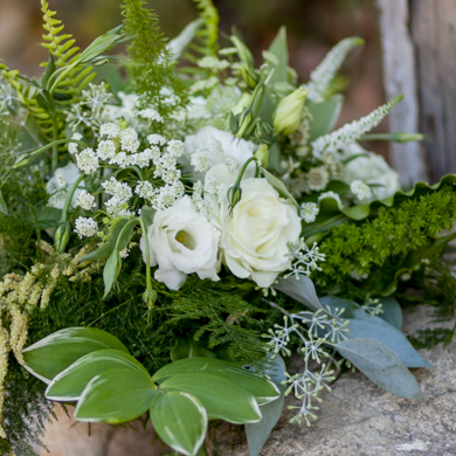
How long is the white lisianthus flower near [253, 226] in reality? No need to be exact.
~8 centimeters
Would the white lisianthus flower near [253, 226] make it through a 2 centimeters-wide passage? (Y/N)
N
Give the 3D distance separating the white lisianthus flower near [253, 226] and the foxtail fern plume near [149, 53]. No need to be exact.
~14 centimeters
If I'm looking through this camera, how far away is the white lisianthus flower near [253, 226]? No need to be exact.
~68 centimeters
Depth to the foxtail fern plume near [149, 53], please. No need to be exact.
~71 centimeters
